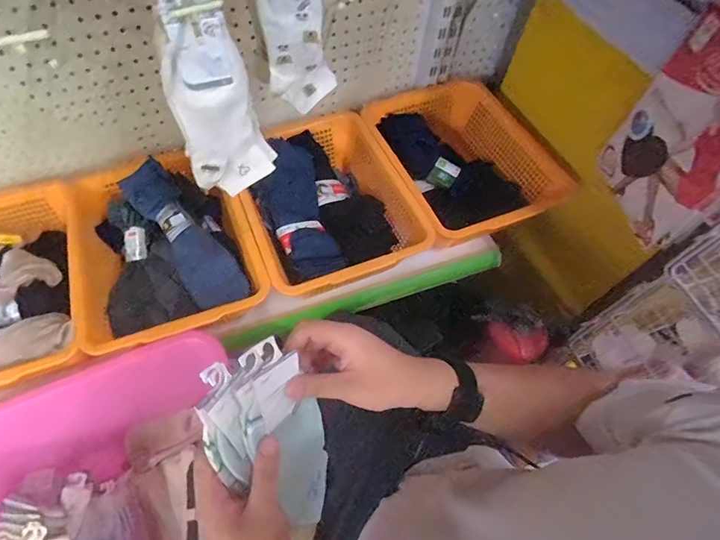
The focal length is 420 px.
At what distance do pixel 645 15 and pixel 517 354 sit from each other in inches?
25.40

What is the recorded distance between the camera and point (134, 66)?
65.4 cm

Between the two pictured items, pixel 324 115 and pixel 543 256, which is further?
pixel 543 256

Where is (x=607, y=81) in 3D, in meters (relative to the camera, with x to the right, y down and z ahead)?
(0.427, -0.328, 0.766)

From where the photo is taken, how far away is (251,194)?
75.6 cm

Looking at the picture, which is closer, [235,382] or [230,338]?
[235,382]

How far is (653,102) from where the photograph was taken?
582 millimetres

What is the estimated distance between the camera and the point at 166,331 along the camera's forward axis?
0.625 meters

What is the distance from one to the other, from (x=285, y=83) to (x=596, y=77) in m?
0.556

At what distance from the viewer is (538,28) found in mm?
837

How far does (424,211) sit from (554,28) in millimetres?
416

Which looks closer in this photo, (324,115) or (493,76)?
(324,115)

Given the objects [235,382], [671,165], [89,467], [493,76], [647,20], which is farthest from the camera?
[493,76]

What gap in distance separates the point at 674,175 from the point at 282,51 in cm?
53.0

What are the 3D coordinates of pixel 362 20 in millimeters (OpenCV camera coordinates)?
(2, -458, 773)

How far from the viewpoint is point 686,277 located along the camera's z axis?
64.8 centimetres

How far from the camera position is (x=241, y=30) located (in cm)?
68.0

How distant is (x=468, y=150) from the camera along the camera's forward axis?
96.5cm

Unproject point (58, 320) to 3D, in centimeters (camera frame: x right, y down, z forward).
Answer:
(-46.0, 7.7, 60.3)

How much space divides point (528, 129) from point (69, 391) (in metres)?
1.041

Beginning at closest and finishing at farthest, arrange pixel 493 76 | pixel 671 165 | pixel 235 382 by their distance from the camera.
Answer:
pixel 235 382 → pixel 671 165 → pixel 493 76

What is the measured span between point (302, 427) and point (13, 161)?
2.438 ft

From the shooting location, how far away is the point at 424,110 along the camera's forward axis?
98.6 centimetres
